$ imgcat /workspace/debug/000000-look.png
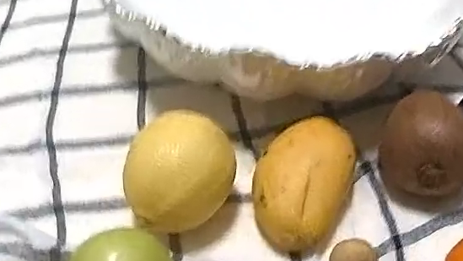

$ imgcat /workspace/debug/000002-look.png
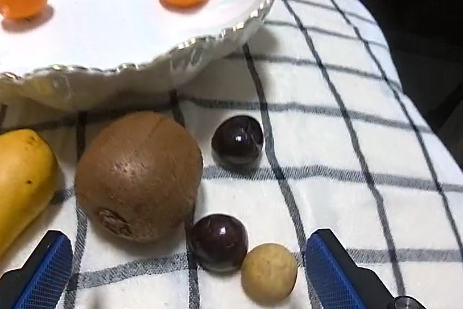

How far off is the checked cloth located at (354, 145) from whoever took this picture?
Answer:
around 0.216 metres
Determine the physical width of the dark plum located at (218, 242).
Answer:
around 0.026 metres
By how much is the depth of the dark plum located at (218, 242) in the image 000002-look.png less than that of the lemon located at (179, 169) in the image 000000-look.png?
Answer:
0.091 metres
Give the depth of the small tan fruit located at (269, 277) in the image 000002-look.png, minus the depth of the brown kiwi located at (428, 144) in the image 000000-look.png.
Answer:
-0.108 metres
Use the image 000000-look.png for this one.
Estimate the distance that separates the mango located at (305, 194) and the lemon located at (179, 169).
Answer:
around 0.063 metres
